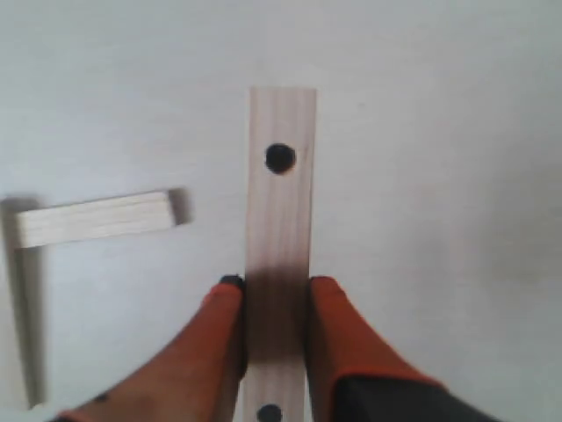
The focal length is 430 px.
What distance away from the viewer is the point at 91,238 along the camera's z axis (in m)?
0.210

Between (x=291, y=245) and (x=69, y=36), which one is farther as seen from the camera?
(x=69, y=36)

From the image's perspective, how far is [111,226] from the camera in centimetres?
20.9

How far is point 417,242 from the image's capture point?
186 millimetres

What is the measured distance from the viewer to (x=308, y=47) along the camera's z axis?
191mm

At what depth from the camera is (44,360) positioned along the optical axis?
0.220 metres

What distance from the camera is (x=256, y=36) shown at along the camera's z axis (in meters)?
0.195

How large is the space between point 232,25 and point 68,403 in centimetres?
20.1

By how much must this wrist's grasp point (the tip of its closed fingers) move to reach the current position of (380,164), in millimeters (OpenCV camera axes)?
(44, -44, 67)

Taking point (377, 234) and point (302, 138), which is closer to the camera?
point (302, 138)

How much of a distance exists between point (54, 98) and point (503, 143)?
8.13 inches

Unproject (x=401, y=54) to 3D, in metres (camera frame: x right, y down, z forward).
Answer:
(0.052, -0.058, 0.184)

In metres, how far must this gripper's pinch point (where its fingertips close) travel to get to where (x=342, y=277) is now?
0.078

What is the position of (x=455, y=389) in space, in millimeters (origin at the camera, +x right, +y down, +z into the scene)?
(74, 83, 185)

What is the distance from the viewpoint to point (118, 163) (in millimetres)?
207

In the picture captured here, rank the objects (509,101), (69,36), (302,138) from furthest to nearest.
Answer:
(69,36) → (509,101) → (302,138)

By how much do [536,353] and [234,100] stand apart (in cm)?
16.6

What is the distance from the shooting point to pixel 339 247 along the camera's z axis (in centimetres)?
19.2

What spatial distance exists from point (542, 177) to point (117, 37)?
0.197 metres

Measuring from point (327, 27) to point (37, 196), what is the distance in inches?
6.31

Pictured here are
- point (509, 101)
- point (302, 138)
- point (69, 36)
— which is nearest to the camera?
point (302, 138)

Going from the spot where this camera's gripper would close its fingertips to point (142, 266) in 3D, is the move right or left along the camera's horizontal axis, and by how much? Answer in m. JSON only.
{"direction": "left", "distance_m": 0.065}

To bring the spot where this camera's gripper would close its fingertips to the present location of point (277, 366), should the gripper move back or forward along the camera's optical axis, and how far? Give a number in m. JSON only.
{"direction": "back", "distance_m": 0.019}

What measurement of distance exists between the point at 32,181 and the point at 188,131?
0.083m

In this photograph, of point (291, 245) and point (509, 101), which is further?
point (509, 101)

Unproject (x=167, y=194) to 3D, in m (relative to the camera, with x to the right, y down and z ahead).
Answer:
(-0.052, 0.001, 0.199)

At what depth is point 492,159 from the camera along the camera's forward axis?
0.179 m
